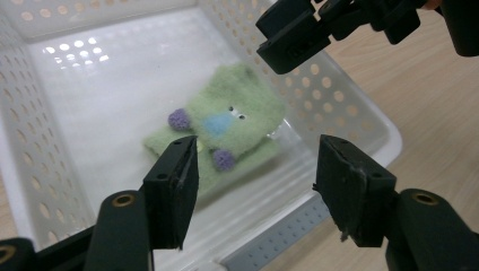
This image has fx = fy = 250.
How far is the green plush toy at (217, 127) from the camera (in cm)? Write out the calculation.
Physical size ≈ 7.0 cm
Edges: (191, 100), (254, 165)
Apparent size = √((254 - 191)² + (165 - 100)²) = 91 px
Depth = focal length · physical size / apparent size = 250 · 7.0 / 91 = 19.2 cm
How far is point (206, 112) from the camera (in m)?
0.19
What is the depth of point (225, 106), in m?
0.20
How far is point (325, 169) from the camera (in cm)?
9.2
